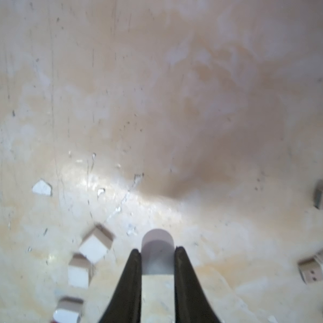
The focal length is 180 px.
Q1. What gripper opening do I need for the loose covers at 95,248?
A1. 0.7 inches.

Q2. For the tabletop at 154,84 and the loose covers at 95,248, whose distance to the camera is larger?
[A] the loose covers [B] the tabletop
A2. A

